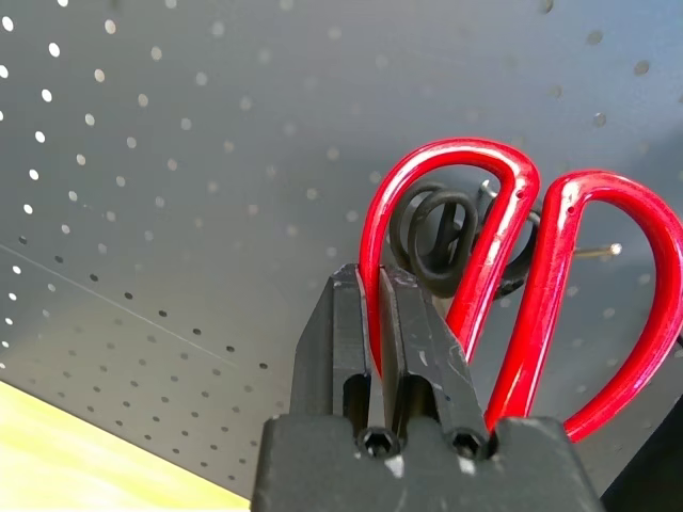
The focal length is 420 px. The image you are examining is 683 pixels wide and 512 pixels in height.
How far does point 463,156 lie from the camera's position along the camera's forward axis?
0.371 feet

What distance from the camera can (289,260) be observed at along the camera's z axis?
236mm

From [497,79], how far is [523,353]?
13.1 cm

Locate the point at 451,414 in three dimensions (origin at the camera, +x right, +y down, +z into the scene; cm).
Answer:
(1.8, 2.6, 6.7)

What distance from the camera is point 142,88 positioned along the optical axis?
0.205 meters

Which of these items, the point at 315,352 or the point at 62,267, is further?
the point at 62,267

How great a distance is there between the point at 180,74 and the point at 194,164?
0.044 m

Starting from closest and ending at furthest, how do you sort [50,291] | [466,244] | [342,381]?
[342,381], [466,244], [50,291]

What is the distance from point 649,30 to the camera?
168mm

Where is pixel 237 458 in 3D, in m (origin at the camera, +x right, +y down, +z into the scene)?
(-0.077, 0.155, 0.318)

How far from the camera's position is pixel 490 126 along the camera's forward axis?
0.629ft

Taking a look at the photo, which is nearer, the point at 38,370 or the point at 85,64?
the point at 85,64

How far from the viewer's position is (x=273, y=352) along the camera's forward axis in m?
0.267

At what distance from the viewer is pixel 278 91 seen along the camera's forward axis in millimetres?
197

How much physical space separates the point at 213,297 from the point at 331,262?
0.077 m

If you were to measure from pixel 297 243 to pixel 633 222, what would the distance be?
0.169 metres

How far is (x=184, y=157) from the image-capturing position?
0.218 meters

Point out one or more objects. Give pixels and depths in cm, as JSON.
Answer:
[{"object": "black-handled scissors", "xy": [444, 236], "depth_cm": 18.6}]
